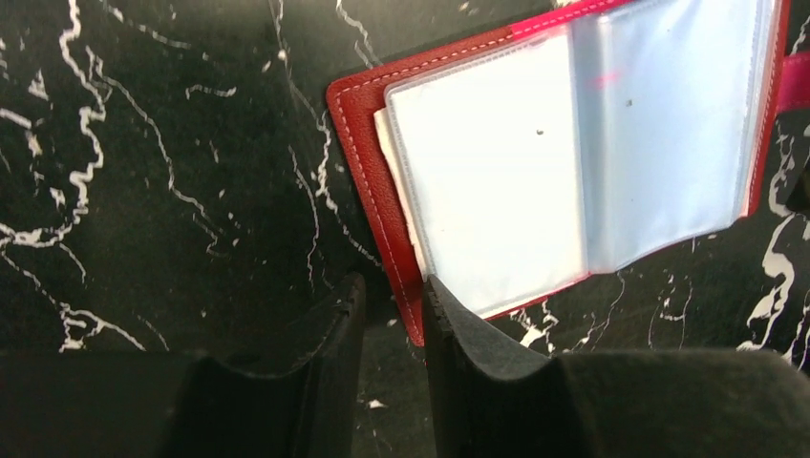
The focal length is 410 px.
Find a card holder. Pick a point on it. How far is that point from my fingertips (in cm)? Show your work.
Where the fingertips would meet: at (390, 282), depth ≈ 14.9 cm
Card holder: at (558, 118), depth ≈ 14.0 cm
Forward = object depth - fingertip depth = 14.0 - 14.9 = -0.9 cm
Right of the fingertips ≈ 5.7 cm
Down from the fingertips ≈ -5.7 cm
Total distance = √(forward² + right² + down²) = √((-0.9)² + 5.7² + (-5.7)²) = 8.1 cm
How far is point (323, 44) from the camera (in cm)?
11.5
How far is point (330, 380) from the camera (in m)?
0.081
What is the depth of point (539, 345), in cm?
18.8
